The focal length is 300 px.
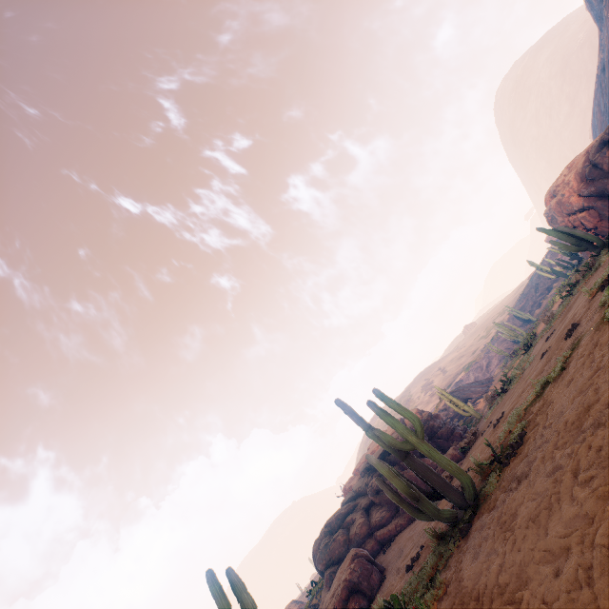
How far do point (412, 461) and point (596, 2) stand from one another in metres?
88.4

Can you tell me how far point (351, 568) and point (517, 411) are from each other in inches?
365

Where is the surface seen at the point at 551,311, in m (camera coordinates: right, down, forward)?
(13.51, 0.39, 16.66)

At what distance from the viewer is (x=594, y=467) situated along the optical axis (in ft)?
9.70

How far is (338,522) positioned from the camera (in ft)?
61.3

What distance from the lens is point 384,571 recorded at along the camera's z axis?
40.8 ft

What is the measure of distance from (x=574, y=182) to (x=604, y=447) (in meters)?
26.9

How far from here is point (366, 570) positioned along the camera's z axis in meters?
12.0

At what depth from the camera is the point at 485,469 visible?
290 inches

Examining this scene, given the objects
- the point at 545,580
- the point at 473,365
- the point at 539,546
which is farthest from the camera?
the point at 473,365

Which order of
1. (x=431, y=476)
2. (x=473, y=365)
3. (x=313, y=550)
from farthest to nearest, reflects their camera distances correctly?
(x=473, y=365) > (x=313, y=550) > (x=431, y=476)

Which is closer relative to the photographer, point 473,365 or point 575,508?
point 575,508

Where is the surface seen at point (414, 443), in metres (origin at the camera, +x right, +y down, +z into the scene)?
(2.62, 3.32, 7.25)

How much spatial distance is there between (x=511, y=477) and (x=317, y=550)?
1787 cm

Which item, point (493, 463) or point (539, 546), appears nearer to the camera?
point (539, 546)

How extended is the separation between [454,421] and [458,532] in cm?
2872

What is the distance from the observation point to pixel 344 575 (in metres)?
12.0

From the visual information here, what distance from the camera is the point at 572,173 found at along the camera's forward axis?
22.0 metres

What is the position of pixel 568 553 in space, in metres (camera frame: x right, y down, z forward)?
(2.17, 2.04, 2.50)

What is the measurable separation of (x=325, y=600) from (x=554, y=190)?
3034cm

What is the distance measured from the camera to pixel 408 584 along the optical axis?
7.30 m

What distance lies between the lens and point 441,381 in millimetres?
69250

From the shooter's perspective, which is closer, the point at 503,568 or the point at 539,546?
the point at 539,546
